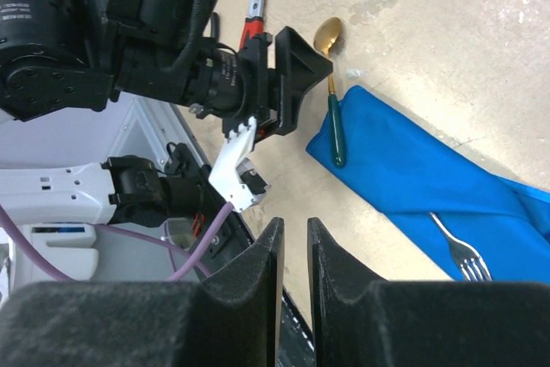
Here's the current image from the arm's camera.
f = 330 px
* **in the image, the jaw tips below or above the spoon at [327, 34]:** below
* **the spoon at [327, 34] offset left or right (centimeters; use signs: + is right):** 3.5
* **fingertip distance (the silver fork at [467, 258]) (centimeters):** 20.9
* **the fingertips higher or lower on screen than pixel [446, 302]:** higher
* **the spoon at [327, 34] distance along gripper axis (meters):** 0.305
